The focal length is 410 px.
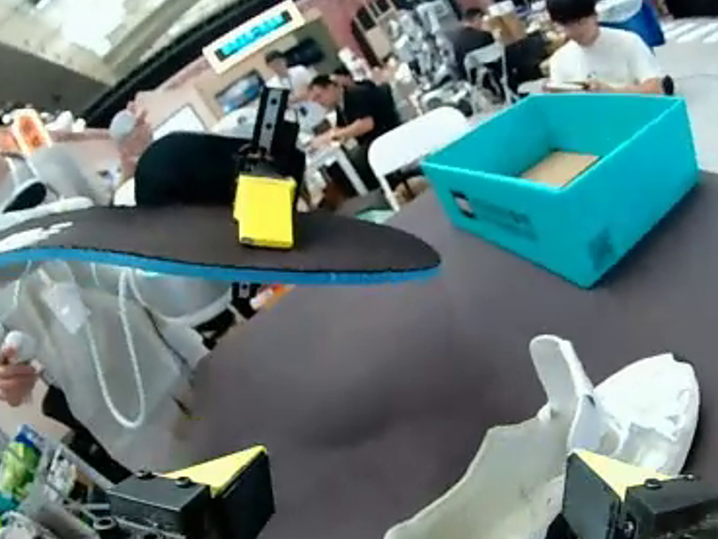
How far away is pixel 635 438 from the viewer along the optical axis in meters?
0.219

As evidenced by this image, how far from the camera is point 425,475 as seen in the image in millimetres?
377

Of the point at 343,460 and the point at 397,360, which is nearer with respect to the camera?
the point at 343,460

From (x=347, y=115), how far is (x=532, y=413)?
112.46 inches

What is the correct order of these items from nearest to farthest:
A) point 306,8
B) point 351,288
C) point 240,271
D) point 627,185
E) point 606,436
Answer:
point 240,271, point 606,436, point 627,185, point 351,288, point 306,8

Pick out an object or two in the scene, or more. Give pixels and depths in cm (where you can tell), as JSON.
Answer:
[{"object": "shoe", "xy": [547, 483]}, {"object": "insole", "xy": [197, 242], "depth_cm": 15.1}]

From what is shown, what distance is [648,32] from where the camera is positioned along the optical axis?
214.2 centimetres

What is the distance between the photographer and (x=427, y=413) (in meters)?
0.444

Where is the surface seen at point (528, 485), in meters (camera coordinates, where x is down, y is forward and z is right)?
(0.159, 0.253, 0.121)

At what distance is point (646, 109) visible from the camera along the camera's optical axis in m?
0.485

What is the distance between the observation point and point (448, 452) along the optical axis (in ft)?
1.264

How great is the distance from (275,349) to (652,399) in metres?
0.656

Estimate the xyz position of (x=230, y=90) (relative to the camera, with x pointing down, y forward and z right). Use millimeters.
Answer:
(-2835, 5859, -2095)

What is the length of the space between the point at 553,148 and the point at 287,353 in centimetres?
68.2

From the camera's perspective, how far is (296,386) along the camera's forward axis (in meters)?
0.631

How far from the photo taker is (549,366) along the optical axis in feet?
0.746

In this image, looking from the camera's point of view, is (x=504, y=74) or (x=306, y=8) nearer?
(x=504, y=74)

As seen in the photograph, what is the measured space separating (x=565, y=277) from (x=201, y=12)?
6.907 m
